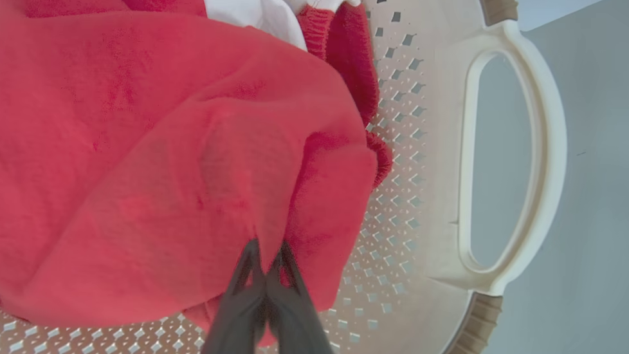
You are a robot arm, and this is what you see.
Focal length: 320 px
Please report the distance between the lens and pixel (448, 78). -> Around 14.6 centimetres.
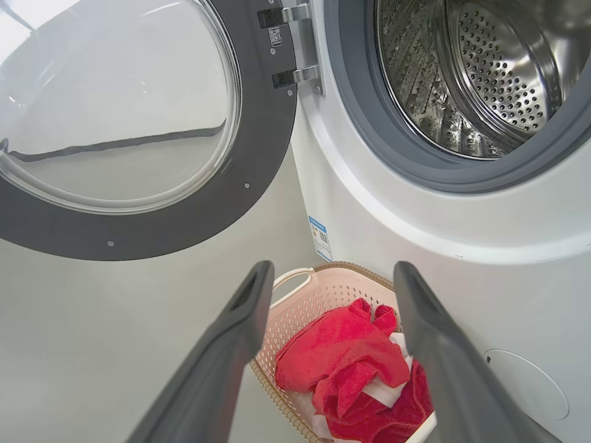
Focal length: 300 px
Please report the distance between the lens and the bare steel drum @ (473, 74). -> Around 51.7 centimetres.
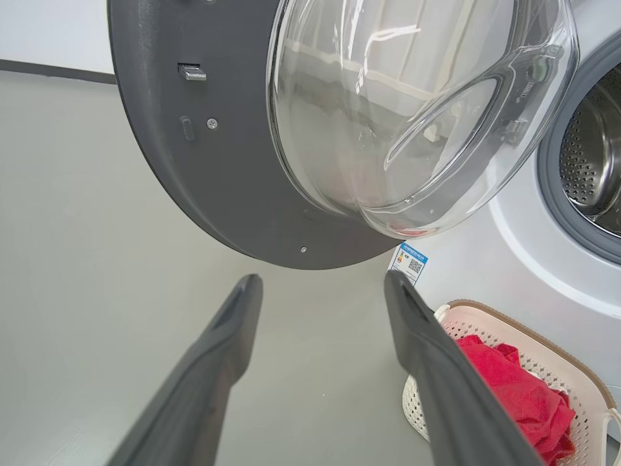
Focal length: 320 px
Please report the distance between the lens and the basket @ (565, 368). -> Around 46.3 centimetres.
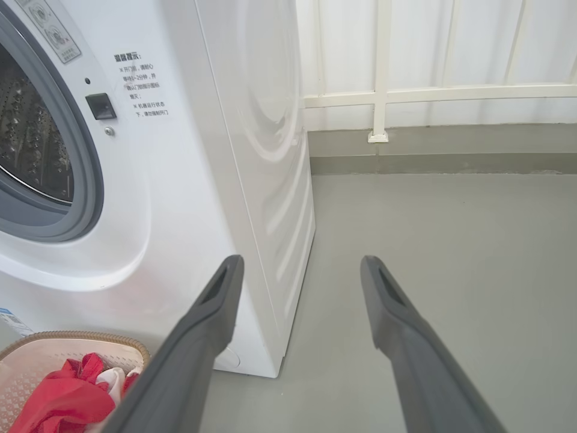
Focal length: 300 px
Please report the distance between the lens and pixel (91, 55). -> Around 22.4 centimetres.
